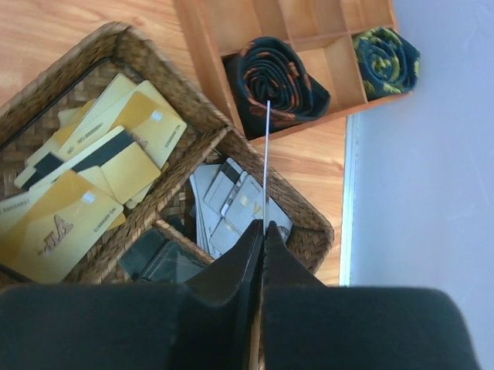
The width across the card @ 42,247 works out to 2 in.
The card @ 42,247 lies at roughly 10 in from the camera.
